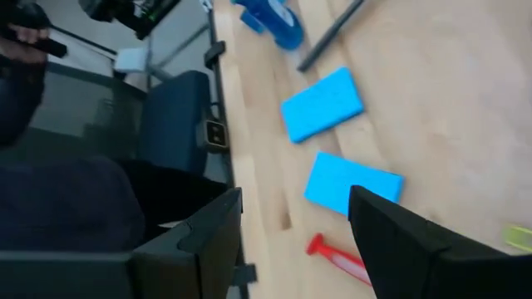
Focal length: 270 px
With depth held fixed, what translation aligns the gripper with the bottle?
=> You'd go 0.7cm to the left and 10.4cm up.
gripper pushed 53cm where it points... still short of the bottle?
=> no
